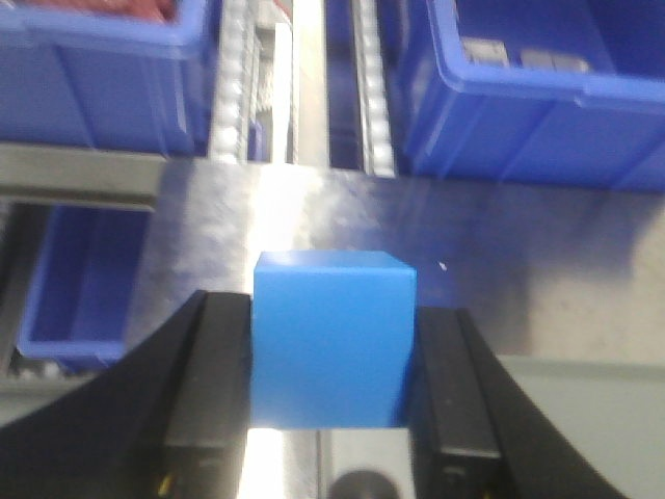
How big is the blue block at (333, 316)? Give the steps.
Actual size ≈ 3.8 cm
Endpoints: (332, 426), (334, 250)
Apparent size = sqrt((334 - 332)^2 + (426 - 250)^2) = 176 px
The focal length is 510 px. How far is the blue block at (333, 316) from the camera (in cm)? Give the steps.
Distance = focal length * actual size / apparent size = 510 * 3.8 / 176 = 11.0 cm
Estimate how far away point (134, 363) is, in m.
0.09
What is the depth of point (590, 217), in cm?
52.0
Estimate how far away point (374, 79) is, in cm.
63.1
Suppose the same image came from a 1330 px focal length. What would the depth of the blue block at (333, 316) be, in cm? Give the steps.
Distance = focal length * actual size / apparent size = 1330 * 3.8 / 176 = 28.7 cm
